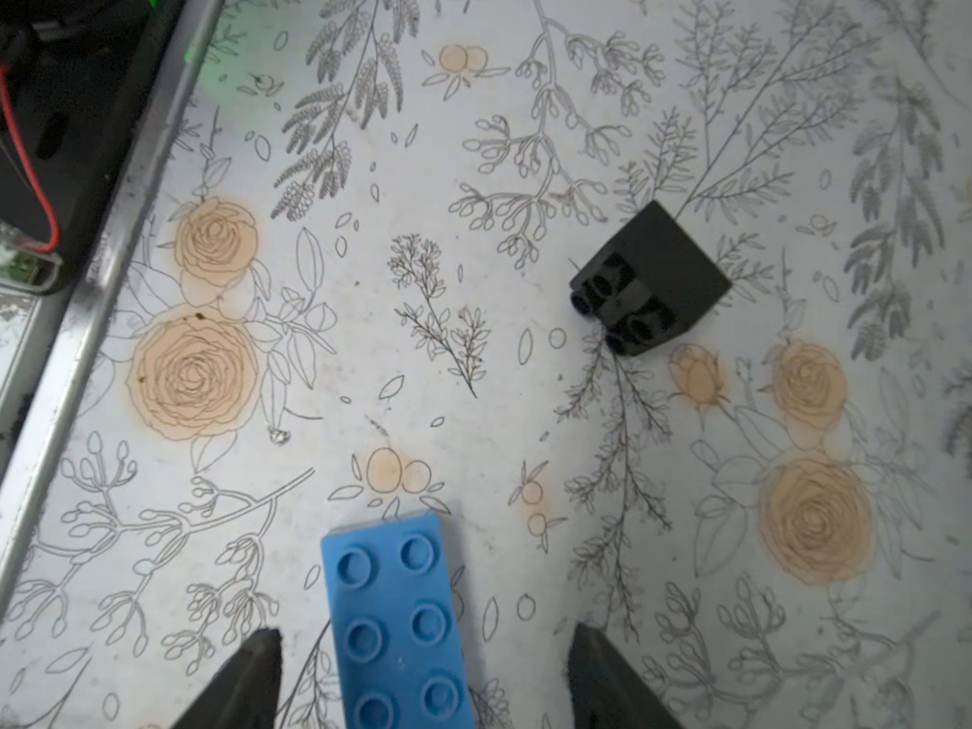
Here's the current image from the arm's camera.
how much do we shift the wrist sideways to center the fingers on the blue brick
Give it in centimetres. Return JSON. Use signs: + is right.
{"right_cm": -0.8}
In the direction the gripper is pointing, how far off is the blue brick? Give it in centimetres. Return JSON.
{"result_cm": 2.0}
